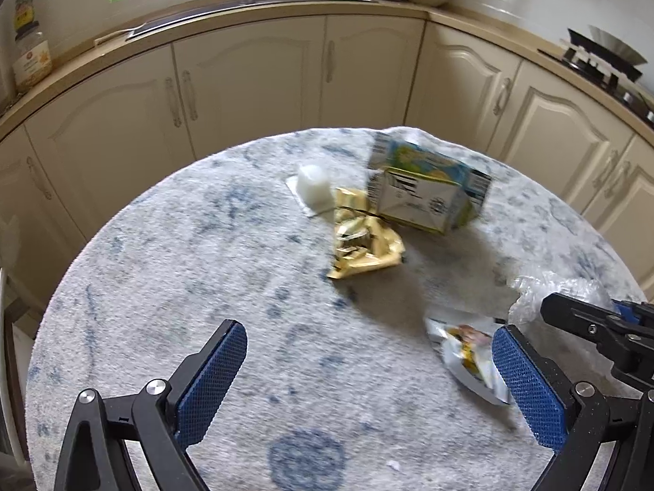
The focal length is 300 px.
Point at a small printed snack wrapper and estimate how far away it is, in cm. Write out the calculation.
Position in the image: (367, 244)
Edges: (334, 232), (401, 238)
Size in the image = √((401 − 334)² + (238 − 232)²) = 67 px
Physical size ≈ 4.2 cm
Depth = focal length × physical size / size in the image = 300 × 4.2 / 67 = 18.8 cm
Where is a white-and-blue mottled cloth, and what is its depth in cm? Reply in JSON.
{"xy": [341, 419], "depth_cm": 13.0}
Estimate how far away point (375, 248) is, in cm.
17.5
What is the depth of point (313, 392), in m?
0.14
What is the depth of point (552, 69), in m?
0.62
